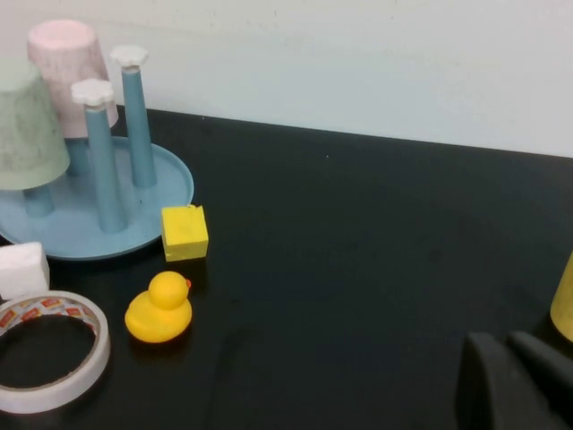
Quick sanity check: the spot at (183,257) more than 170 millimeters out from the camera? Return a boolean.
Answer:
true
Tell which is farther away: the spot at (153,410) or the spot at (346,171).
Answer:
the spot at (346,171)
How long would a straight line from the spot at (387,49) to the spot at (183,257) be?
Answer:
265 millimeters
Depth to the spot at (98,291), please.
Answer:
358 millimeters
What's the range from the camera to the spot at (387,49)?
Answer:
487 millimeters
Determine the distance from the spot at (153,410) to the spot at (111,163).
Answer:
168 millimeters
